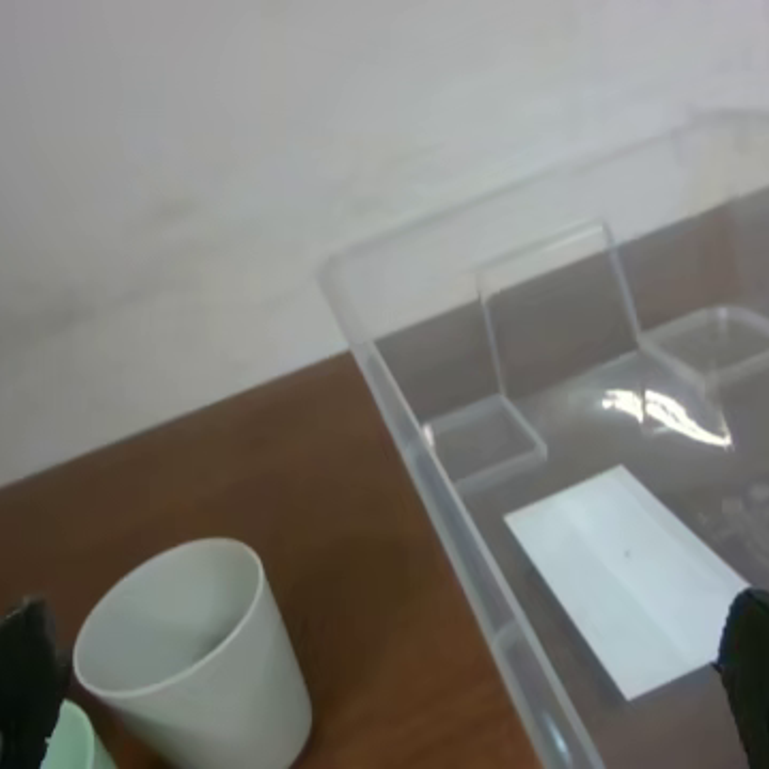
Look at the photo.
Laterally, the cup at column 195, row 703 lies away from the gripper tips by 2.8 inches to the left.
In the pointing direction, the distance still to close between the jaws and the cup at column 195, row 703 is 3.9 inches.
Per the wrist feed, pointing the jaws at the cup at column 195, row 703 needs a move down.
